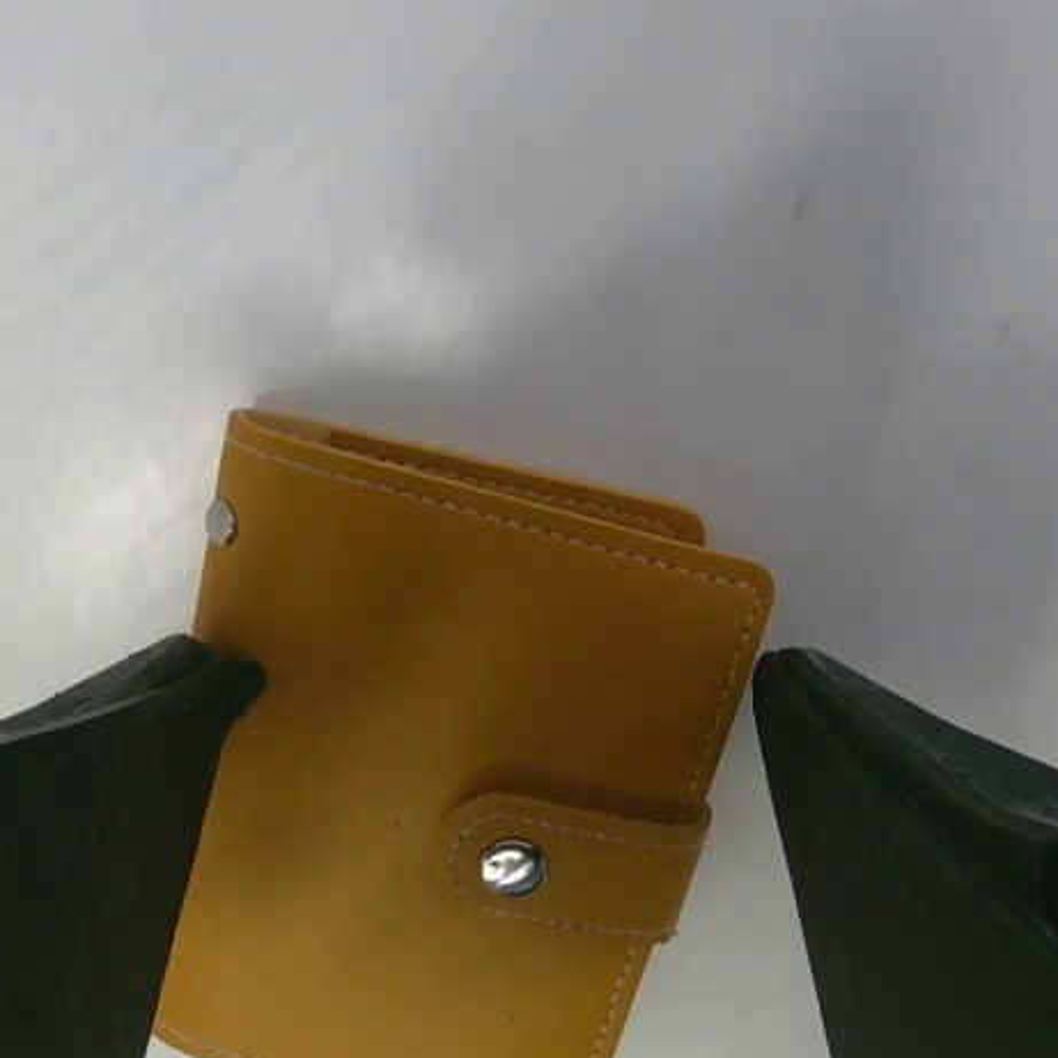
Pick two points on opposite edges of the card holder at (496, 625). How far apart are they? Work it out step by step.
Physical size ≈ 6.8 cm
Edges: (231, 736), (701, 844)
Size in pixels = sqrt((701 - 231)^2 + (844 - 736)^2) = 482 px
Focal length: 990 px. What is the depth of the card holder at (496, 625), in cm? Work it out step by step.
Depth = focal length * physical size / size in pixels = 990 * 6.8 / 482 = 14.0 cm
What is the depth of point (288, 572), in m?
0.13
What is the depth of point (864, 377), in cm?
14.6
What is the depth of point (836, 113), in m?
0.14
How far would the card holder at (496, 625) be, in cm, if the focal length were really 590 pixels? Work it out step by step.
Depth = focal length * physical size / size in pixels = 590 * 6.8 / 482 = 8.3 cm
